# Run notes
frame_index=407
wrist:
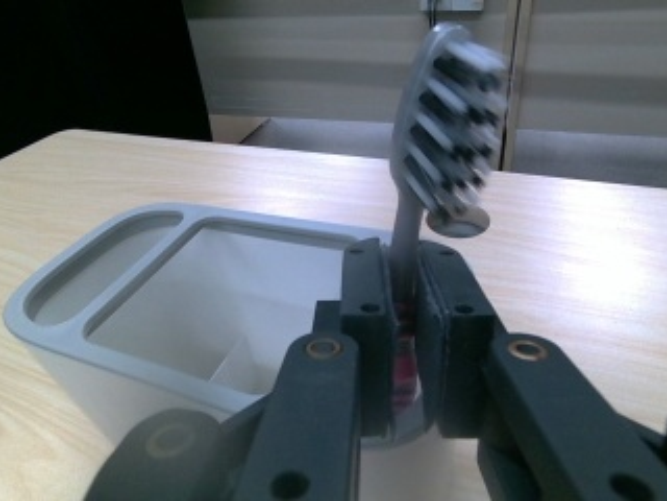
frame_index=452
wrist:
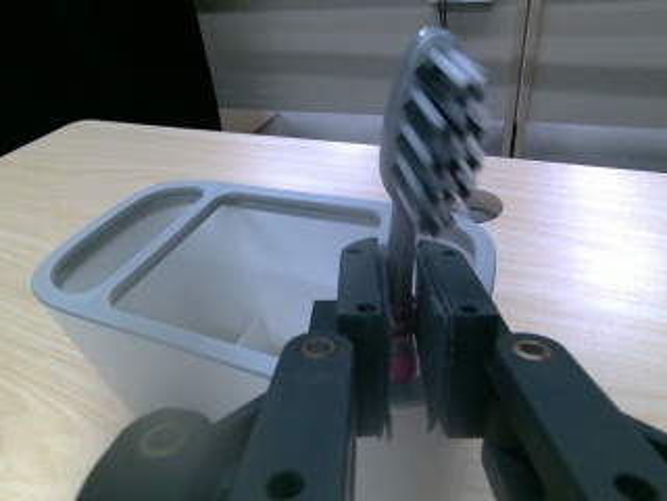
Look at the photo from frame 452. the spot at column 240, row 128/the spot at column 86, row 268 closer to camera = The spot at column 86, row 268
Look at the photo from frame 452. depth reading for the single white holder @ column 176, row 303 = 0.184 metres
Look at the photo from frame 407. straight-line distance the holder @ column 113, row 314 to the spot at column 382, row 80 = 1.514 metres
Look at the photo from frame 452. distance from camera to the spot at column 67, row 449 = 0.232 metres
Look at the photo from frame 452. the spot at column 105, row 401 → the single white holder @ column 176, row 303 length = 0.111 metres
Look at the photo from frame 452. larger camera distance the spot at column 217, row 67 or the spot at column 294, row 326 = The spot at column 217, row 67
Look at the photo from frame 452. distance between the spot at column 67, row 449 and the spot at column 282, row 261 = 0.148 metres
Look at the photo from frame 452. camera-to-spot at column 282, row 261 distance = 0.205 metres
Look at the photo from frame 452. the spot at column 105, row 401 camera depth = 0.252 metres
